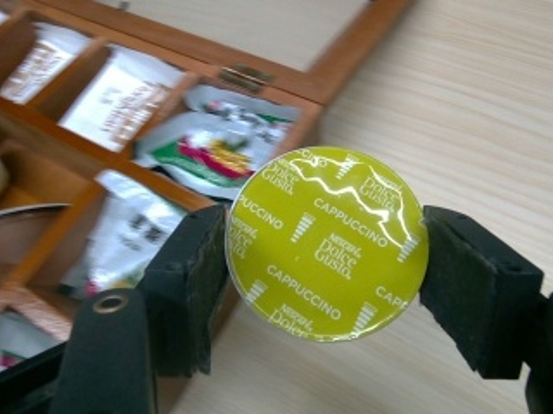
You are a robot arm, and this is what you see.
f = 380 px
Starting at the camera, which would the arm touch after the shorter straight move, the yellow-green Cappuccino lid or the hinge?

the yellow-green Cappuccino lid

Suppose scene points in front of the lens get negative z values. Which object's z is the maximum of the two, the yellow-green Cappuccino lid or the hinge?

the yellow-green Cappuccino lid

